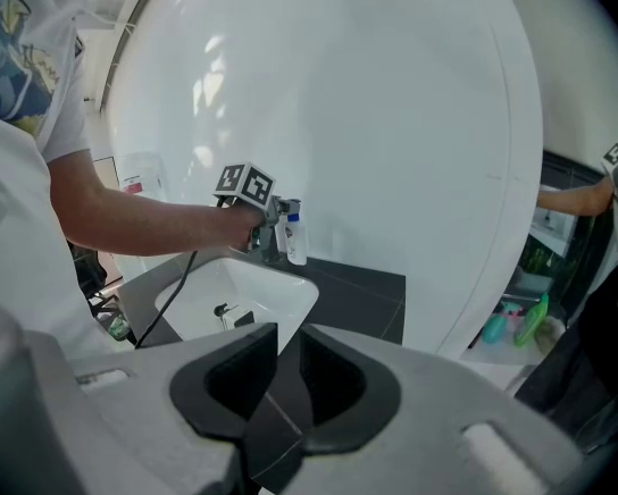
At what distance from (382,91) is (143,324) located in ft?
2.558

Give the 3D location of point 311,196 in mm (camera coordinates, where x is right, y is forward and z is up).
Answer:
(9, 470, 142)

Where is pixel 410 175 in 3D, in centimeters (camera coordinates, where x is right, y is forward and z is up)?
(23.2, 34.4, 15.8)

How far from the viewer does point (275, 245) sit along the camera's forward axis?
0.548m

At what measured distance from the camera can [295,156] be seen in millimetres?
435

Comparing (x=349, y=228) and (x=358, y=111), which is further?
(x=349, y=228)

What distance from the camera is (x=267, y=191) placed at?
11.47 inches

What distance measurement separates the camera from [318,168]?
16.76 inches

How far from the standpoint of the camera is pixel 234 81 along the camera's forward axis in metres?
0.384

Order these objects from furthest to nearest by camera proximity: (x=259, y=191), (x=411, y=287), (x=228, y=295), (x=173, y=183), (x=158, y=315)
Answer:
1. (x=173, y=183)
2. (x=228, y=295)
3. (x=411, y=287)
4. (x=158, y=315)
5. (x=259, y=191)

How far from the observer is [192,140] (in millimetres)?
570

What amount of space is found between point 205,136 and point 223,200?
0.518 metres

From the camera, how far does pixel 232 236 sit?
27.9cm

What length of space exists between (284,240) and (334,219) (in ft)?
0.632

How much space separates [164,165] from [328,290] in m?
1.141

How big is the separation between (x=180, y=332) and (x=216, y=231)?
270 mm

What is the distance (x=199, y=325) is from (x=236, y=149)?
0.565m

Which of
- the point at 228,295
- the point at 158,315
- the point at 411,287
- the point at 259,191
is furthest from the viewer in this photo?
the point at 228,295

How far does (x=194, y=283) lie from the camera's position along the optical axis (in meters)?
0.505

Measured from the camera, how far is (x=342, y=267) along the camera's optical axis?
1.606ft

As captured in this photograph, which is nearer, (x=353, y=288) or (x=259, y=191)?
(x=259, y=191)

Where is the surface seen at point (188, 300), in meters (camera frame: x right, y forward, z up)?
(-0.369, 0.445, -0.170)

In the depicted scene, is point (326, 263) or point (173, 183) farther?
point (173, 183)
